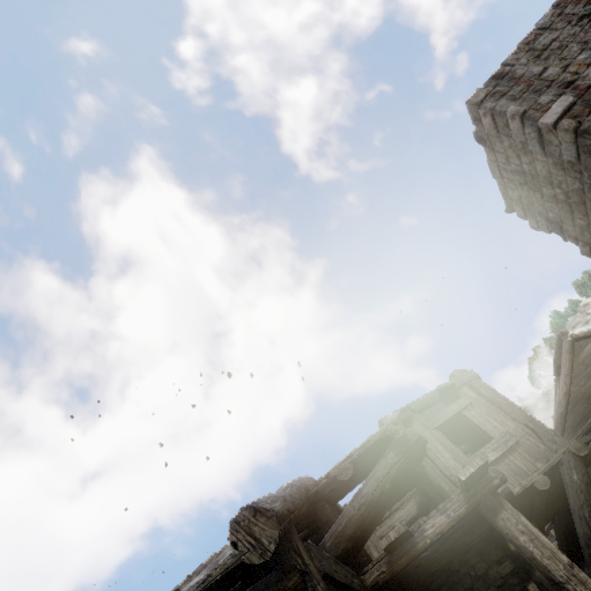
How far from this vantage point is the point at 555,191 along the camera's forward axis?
35.8ft

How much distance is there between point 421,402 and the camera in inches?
398

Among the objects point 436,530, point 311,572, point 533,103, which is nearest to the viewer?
point 311,572

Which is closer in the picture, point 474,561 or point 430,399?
point 474,561

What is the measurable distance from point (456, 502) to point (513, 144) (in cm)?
857

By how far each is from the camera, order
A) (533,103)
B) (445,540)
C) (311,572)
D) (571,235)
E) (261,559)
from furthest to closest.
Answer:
1. (571,235)
2. (533,103)
3. (445,540)
4. (311,572)
5. (261,559)

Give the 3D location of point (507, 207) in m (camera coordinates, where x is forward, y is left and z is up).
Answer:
(13.37, -6.54, 2.58)

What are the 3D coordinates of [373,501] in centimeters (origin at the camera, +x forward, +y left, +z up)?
(673, -132, -342)

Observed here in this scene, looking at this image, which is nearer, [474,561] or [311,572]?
[311,572]

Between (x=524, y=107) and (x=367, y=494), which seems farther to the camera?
(x=524, y=107)

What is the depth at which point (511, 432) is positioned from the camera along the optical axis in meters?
8.89

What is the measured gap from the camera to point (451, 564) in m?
7.34

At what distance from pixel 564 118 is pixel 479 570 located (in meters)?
9.02

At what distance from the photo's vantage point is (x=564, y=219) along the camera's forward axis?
11584mm

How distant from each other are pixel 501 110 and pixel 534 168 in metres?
1.74

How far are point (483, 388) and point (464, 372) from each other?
78cm

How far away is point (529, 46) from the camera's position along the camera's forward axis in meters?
10.5

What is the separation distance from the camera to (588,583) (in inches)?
199

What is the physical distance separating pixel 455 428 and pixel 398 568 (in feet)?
19.6

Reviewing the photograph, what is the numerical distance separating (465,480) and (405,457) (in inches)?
47.5

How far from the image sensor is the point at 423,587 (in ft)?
23.8

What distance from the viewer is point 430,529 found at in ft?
20.2

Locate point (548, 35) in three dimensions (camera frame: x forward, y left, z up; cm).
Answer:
(1035, -579, 578)
